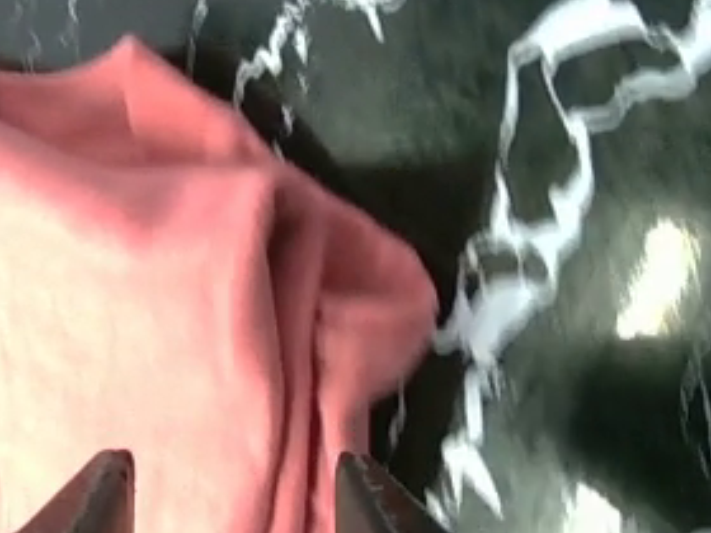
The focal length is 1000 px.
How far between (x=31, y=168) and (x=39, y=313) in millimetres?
29

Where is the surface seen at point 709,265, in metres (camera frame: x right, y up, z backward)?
(0.047, 0.000, -0.139)

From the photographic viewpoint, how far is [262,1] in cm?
19.1

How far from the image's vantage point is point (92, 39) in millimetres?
228

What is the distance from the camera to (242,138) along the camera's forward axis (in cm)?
18.3

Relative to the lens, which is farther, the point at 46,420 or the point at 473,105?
the point at 46,420

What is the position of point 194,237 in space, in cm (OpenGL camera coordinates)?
(-2.6, 0.5, -15.6)

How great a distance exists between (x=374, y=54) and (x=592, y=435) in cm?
7.3

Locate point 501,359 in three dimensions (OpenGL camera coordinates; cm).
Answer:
(2.3, -1.5, -16.2)

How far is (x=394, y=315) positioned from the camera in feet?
0.52

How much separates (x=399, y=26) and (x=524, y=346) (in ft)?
0.19

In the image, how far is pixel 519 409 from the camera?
160mm

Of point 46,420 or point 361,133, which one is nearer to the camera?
point 361,133

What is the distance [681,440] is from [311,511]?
0.201ft

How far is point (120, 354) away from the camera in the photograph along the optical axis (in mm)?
177

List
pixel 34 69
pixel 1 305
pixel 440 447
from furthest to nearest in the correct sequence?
pixel 34 69 > pixel 1 305 > pixel 440 447

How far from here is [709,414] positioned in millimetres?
140

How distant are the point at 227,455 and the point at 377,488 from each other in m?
0.05

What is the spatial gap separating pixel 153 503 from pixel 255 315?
0.166 feet

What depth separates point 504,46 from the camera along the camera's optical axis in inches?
6.19

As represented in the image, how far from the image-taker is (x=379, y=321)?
15.9 cm

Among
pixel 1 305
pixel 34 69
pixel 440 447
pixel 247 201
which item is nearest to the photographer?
pixel 247 201

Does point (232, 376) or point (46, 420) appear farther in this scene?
point (46, 420)
